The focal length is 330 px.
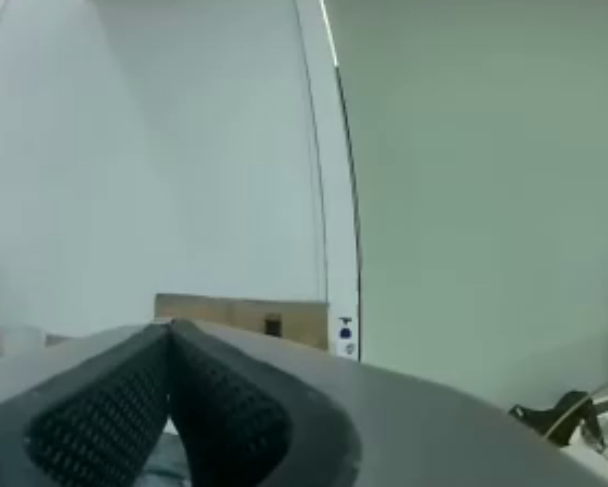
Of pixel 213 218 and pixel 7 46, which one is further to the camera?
pixel 7 46

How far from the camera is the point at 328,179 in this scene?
1.13m

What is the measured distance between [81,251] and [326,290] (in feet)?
3.33

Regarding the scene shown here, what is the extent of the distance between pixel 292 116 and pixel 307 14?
0.46 metres

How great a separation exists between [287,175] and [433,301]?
0.68 m

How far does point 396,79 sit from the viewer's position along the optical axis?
130.9cm

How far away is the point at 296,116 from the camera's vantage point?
3.857 feet

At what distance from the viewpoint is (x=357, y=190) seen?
1290mm

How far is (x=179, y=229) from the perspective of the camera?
1.18 metres

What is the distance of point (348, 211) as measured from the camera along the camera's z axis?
1.12m

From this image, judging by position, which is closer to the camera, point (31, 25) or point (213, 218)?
point (213, 218)

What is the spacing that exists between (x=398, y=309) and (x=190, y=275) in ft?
2.46

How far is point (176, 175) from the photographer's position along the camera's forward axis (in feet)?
3.92

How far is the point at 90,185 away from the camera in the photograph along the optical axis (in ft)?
4.02

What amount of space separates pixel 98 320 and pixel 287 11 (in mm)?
1540

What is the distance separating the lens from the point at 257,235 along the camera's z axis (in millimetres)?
1161

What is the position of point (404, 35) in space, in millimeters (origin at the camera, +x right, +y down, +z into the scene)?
(500, -853, 1318)

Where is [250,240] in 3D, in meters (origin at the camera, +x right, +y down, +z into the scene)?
(-0.181, -0.008, 1.162)

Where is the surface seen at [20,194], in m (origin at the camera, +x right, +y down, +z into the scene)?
(-1.437, -0.184, 1.266)

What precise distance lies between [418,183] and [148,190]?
1.04 m
